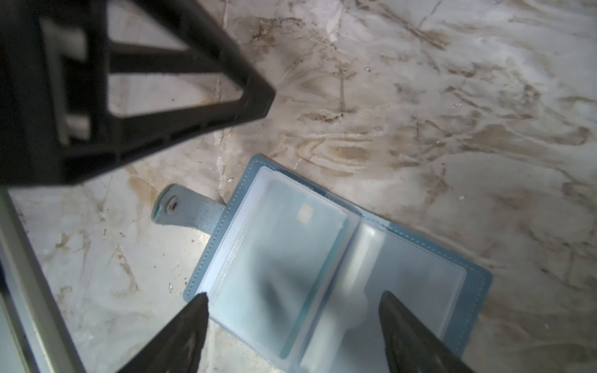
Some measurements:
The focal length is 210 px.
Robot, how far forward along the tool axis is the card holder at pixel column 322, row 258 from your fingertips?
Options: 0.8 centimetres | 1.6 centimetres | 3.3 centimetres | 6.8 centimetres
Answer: 3.3 centimetres
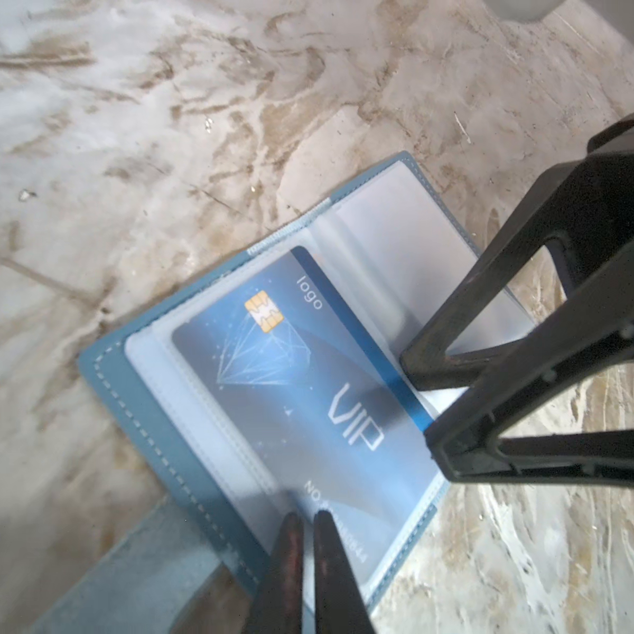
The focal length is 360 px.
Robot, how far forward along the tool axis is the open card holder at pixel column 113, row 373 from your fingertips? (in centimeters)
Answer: 1.8 centimetres
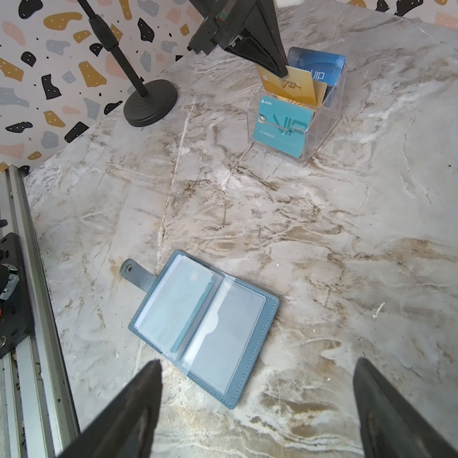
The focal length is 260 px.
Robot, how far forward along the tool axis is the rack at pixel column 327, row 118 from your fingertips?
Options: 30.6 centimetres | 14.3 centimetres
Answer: 30.6 centimetres
